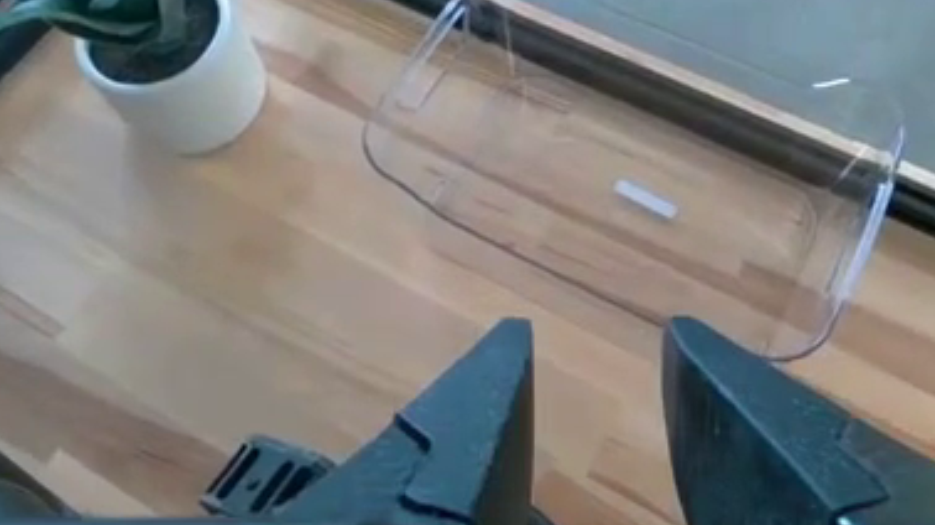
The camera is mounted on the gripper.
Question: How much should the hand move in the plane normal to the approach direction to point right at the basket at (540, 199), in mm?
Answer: left by 5 millimetres and down by 118 millimetres

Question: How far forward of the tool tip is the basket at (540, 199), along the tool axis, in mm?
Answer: 395 millimetres

